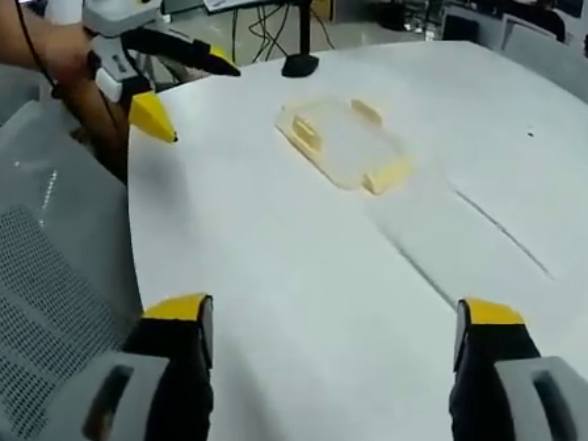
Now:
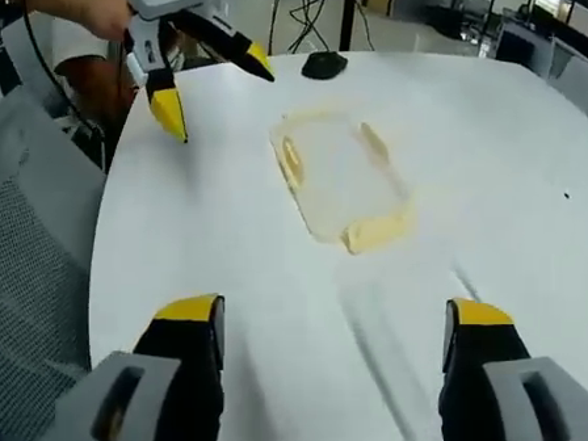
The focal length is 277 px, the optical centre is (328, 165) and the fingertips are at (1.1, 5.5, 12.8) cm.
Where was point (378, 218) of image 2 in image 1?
[387, 166]
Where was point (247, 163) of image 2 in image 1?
[258, 148]
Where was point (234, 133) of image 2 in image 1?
[242, 130]
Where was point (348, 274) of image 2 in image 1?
[376, 210]
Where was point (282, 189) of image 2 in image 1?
[299, 159]
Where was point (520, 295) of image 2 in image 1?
[522, 212]
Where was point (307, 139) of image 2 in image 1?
[314, 117]
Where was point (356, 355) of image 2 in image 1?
[405, 266]
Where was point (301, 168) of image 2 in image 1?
[317, 137]
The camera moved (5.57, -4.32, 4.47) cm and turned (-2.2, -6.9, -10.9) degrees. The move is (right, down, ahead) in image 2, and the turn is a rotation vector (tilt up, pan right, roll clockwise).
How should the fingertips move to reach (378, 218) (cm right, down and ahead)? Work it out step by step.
Same point in image 1: (387, 166)
Lens distortion: small
With the camera's turn undone = (387, 166) rotated by (2.2, 6.9, 10.9) degrees = (422, 170)
Parallax in y = 170 - 218 = -48 px
Pixels from centre = 170 - 165 = 5 px
Depth = (focal length * move down - pixels from centre * move ahead) / parallax = (277 * (-4.32) - 5 * 4.47) / (-48) = (-1196.64 - 22.35) / (-48) = -1218.99 / (-48) = 25.4 cm
Right of the camera = (x - centre x) * depth / focal length = (378 - 328) * 25.4 / 277 = 4.6 cm
Down from the camera = (y - centre y) * depth / focal length = (218 - 165) * 25.4 / 277 = 4.9 cm
Offset = (right, down, depth) - fingertips = (4.6, 4.9, 25.4) - (1.1, 5.5, 12.8) = (3.5, -0.6, 12.6) cm
Would closing now pinch that exact spot? no
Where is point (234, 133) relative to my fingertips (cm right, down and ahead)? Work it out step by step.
Same point in image 1: (242, 130)
Lens distortion: small
With the camera's turn undone = (242, 130) rotated by (2.2, 6.9, 10.9) degrees = (286, 108)
Parallax in x = 286 - 234 = 52 px
Pixels from centre = 286 - 328 = -42 px
Depth = (focal length * move right - pixels from centre * move ahead) / parallax = (277 * 5.57 - (-42) * 4.47) / 52 = (1542.89 - (-187.74)) / 52 = 1730.63 / 52 = 33.3 cm
Right of the camera ~ -11.9 cm
Down from the camera ~ -4.0 cm
Offset = (right, down, depth) - fingertips = (-11.9, -4.0, 33.3) - (1.1, 5.5, 12.8) = (-13.0, -9.5, 20.5) cm
Would closing now pinch that exact spot? no
